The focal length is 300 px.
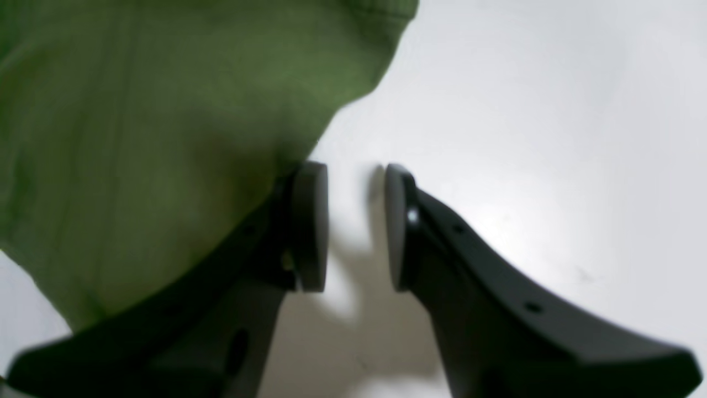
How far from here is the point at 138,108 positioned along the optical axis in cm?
13.8

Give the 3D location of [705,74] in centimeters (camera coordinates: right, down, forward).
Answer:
(15.2, -5.4, 12.7)

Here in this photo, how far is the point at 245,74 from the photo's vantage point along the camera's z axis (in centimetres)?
14.2

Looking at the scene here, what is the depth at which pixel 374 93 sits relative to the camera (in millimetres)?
143

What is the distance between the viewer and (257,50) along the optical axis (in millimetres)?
143

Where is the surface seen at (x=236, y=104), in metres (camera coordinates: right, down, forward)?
(-0.055, -0.044, 0.141)

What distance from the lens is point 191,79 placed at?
142 millimetres

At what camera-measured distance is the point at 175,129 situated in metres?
0.139

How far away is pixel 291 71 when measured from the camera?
0.143 m

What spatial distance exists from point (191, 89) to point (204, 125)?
0.062 ft

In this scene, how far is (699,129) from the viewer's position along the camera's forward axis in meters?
0.127

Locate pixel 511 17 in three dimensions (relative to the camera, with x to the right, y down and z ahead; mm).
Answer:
(71, -82, 135)

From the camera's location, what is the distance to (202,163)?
13.4 centimetres

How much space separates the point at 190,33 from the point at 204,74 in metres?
0.022
